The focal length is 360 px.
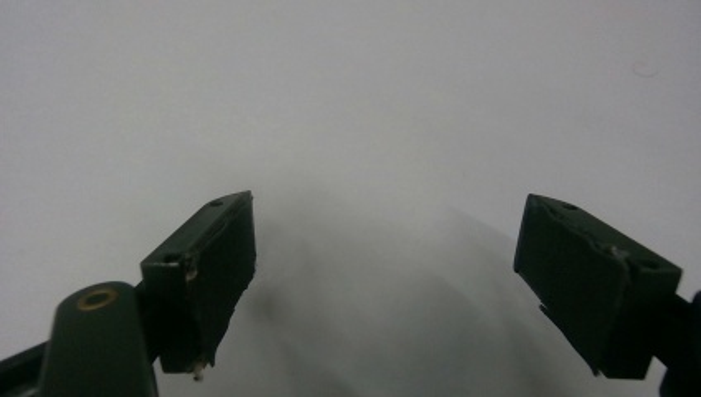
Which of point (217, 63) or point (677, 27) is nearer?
point (217, 63)

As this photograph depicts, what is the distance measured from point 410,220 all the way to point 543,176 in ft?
0.234

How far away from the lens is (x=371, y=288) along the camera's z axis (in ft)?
0.416

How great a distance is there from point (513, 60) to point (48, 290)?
0.247 metres

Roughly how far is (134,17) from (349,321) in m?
0.196

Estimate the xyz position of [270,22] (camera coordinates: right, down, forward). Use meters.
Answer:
(-0.046, -0.101, 0.206)

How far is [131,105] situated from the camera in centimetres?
15.9

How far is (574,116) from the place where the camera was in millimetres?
193

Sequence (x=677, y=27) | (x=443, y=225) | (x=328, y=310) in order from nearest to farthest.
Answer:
(x=328, y=310) < (x=443, y=225) < (x=677, y=27)

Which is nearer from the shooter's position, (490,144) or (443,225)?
(443,225)

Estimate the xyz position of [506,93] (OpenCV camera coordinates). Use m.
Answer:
(0.086, -0.057, 0.196)

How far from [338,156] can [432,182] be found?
0.042 metres

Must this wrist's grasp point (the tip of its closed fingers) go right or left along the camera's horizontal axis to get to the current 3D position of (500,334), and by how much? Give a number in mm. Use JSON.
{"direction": "right", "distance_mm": 43}

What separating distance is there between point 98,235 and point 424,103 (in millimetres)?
152

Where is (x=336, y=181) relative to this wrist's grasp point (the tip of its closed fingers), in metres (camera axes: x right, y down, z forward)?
(-0.014, -0.014, 0.038)

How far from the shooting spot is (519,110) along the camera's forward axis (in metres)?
0.190

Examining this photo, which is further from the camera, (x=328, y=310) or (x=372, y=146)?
(x=372, y=146)

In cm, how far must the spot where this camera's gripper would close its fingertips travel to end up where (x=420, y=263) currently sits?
3.3

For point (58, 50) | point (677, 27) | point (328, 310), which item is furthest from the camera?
point (677, 27)

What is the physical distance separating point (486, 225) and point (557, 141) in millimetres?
71

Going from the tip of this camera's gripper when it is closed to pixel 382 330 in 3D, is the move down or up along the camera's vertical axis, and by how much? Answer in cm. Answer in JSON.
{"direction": "down", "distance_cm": 3.7}

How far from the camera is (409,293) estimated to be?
5.01 inches

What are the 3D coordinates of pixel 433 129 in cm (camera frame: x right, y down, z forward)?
(4.1, -3.3, 17.4)

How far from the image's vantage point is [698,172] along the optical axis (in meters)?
0.180

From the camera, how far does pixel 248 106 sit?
16.7 centimetres

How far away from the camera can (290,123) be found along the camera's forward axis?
0.165 m

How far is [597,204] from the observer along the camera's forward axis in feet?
0.528
